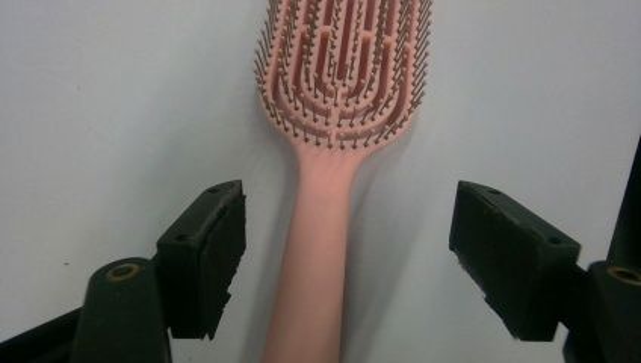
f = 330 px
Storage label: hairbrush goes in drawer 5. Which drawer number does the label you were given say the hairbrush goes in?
Drawer 5
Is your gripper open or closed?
Your gripper is open.
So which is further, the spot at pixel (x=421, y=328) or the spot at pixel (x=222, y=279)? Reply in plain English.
Looks like the spot at pixel (x=421, y=328).
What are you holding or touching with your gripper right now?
You are not holding or touching anything.
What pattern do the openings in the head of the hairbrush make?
Nested curved slots
